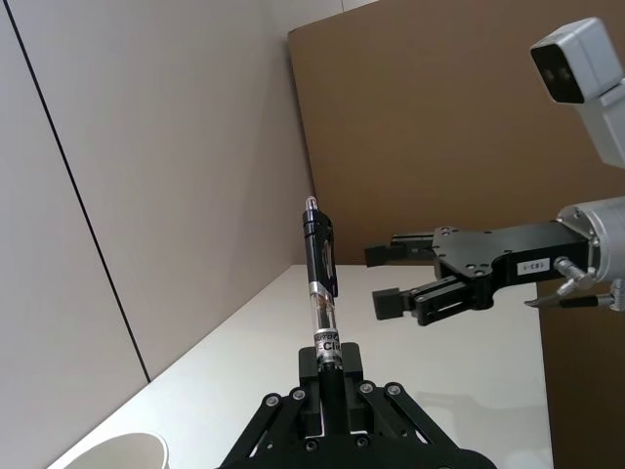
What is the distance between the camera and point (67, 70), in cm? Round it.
Around 46cm.
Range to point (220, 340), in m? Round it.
Around 0.64m.
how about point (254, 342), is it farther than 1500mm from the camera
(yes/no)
No.
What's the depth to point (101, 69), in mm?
Around 498mm.
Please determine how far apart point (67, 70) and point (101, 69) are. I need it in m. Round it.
Around 0.04m.
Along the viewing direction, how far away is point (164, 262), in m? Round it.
Around 0.59m.
